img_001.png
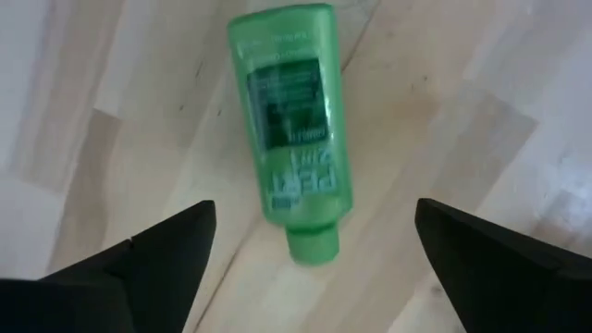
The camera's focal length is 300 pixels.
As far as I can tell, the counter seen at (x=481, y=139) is 133 mm from the camera.
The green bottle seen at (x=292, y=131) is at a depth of 106 mm.
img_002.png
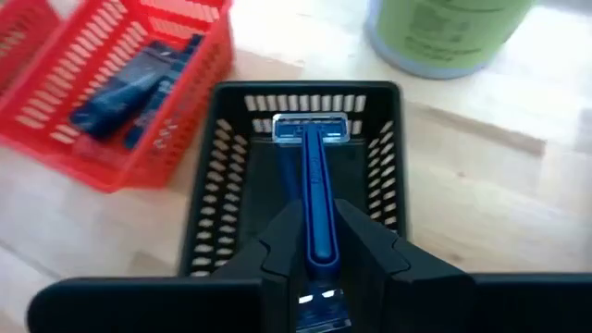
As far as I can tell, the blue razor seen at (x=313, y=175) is 115 mm from the camera.
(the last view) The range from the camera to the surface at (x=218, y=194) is 179 mm.
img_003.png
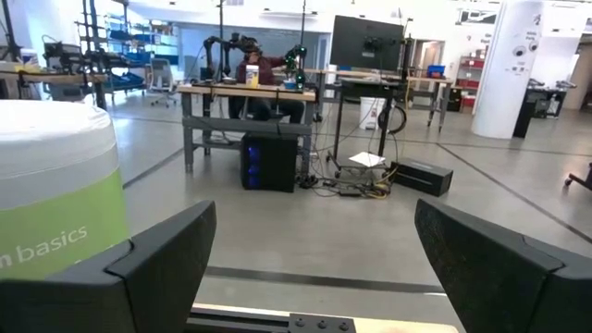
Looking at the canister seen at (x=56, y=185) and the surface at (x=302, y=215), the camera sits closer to the canister seen at (x=56, y=185).
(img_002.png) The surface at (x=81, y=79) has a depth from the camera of 231 mm.
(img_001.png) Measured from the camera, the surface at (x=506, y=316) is 69 mm away.
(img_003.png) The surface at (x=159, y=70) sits 4143 mm from the camera.
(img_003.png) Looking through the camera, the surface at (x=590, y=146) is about 3601 mm away.
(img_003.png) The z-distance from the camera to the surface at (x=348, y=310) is 1172 mm.
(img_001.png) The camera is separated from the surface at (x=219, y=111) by 129 mm.
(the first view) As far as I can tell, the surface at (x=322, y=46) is 101 mm from the camera.
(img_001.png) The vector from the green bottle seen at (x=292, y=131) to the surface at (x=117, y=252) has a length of 63 mm.
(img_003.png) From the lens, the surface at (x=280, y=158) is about 2054 mm away.
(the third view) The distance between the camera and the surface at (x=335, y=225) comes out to 1747 mm.
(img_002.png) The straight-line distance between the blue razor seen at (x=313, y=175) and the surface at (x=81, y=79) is 219 mm.
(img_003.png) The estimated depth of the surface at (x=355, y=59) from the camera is 2065 mm.
